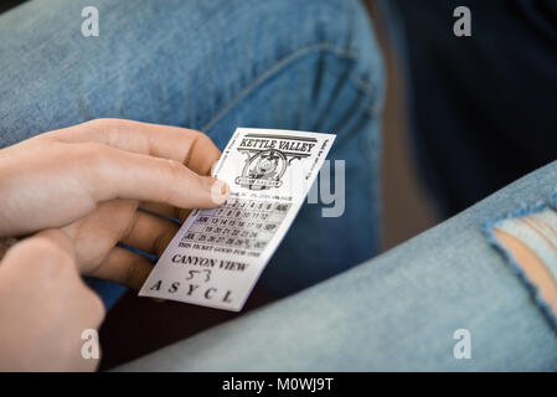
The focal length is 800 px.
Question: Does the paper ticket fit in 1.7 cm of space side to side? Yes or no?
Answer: No

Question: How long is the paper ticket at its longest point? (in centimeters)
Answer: 9

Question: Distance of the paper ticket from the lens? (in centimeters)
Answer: 35

